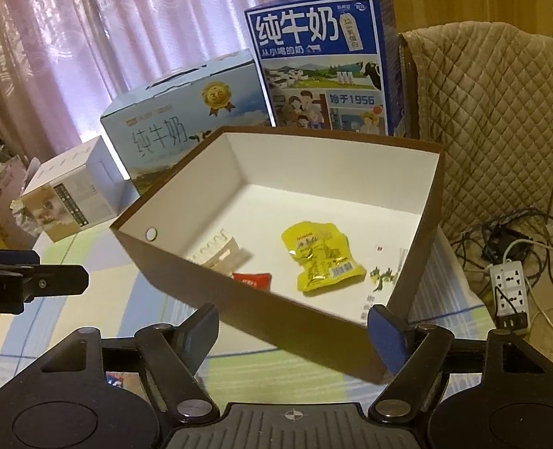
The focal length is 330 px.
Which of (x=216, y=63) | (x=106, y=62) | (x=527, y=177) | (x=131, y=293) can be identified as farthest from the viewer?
(x=106, y=62)

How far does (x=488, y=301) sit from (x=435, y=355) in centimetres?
67.6

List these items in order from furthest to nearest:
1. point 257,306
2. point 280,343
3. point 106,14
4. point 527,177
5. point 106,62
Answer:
1. point 106,62
2. point 106,14
3. point 527,177
4. point 280,343
5. point 257,306

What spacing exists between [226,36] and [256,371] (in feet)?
4.438

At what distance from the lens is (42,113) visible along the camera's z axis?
4.535 ft

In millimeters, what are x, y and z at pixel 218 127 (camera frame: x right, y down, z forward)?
(-97, -161, 544)

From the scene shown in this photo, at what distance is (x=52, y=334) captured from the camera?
43.9cm

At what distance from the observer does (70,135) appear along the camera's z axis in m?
1.481

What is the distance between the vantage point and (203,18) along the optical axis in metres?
1.230

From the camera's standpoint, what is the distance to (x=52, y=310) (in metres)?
0.478

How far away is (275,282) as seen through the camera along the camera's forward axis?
41.6 cm

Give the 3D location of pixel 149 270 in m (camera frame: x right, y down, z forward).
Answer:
(-0.162, 0.058, 0.409)

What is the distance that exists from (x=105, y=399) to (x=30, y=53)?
72.41 inches

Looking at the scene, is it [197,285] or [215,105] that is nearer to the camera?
[197,285]

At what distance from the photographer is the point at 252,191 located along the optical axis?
0.570 metres

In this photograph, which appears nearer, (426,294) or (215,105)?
(426,294)

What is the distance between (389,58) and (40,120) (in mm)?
1743

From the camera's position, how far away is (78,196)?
57.9 cm

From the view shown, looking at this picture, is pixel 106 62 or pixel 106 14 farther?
pixel 106 62

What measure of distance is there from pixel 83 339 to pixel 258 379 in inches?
11.22

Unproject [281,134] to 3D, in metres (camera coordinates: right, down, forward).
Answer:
(0.006, -0.127, 0.470)

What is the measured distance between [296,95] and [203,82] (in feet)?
0.524

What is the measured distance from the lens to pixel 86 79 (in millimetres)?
1316
